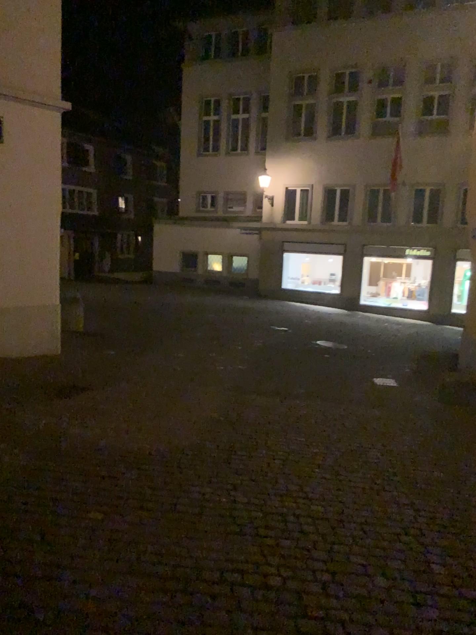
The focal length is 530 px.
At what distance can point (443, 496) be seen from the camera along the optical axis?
3883 mm

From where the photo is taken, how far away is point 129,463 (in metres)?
3.98

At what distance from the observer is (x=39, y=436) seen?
438 centimetres

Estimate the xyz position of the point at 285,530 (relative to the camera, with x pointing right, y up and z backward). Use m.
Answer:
(0.29, -1.32, -3.15)

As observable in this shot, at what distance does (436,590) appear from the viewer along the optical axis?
268 centimetres

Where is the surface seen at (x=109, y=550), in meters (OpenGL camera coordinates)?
(-0.67, -1.26, -2.77)

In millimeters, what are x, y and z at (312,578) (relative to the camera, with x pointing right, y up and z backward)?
(382, -1355, -2676)

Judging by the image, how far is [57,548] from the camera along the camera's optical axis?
9.06ft

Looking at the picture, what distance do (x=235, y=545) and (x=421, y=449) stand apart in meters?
2.60

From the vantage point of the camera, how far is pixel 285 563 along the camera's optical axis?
2.80m

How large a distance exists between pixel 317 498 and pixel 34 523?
1.83 meters

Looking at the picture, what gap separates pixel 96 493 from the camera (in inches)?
135

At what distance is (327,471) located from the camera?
13.8 ft

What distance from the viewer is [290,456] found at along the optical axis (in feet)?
14.7
